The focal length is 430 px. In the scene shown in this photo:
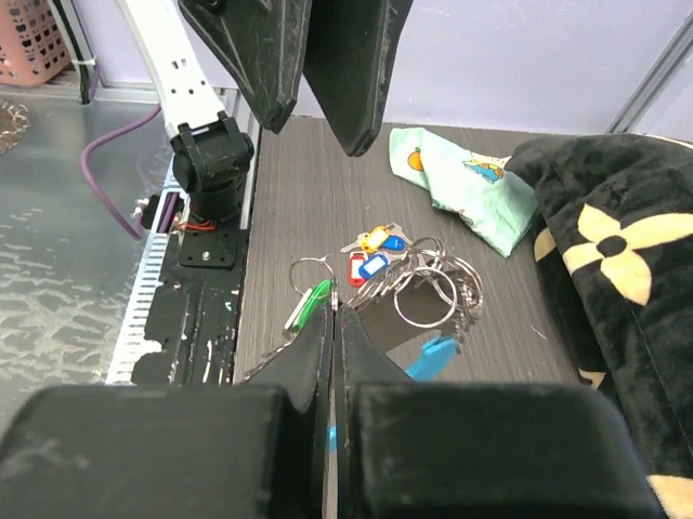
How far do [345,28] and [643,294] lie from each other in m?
0.400

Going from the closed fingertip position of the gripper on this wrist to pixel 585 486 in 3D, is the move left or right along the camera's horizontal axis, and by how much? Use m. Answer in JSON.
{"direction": "right", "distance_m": 0.020}

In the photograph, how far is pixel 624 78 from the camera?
791 mm

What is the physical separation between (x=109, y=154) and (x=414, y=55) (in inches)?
20.78

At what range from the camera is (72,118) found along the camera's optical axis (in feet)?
2.267

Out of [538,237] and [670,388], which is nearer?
[670,388]

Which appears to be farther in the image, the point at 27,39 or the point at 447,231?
the point at 27,39

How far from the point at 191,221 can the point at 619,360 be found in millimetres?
521

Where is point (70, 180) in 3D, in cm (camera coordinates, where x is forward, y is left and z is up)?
(60.9, 39.0, 12.2)

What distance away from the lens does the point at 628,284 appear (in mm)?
419

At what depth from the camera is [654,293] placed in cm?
39.9

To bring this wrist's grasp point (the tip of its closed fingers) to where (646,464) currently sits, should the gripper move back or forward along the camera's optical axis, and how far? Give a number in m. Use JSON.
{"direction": "forward", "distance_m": 0.208}

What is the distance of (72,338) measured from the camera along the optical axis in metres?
0.467

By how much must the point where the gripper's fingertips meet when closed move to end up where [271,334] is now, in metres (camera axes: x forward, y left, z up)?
(0.350, 0.079, -0.065)

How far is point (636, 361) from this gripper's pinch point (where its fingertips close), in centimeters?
37.1

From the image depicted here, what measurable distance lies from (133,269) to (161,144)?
0.806 feet

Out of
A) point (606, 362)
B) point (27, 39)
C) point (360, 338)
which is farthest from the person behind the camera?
point (27, 39)

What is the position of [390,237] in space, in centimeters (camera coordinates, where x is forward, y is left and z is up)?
(60.5, -7.1, 3.8)

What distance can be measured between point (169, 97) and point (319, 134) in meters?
0.326

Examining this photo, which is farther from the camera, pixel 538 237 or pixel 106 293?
pixel 538 237

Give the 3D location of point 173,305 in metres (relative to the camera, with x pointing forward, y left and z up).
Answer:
(0.506, 0.199, -0.049)

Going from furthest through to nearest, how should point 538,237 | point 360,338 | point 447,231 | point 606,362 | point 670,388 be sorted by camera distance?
point 447,231
point 538,237
point 606,362
point 670,388
point 360,338

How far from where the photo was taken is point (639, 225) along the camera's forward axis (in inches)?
17.18

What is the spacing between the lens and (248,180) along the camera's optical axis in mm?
650

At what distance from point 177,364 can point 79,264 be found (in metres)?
0.193

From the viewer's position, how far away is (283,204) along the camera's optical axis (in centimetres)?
62.7

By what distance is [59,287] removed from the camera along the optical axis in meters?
0.504
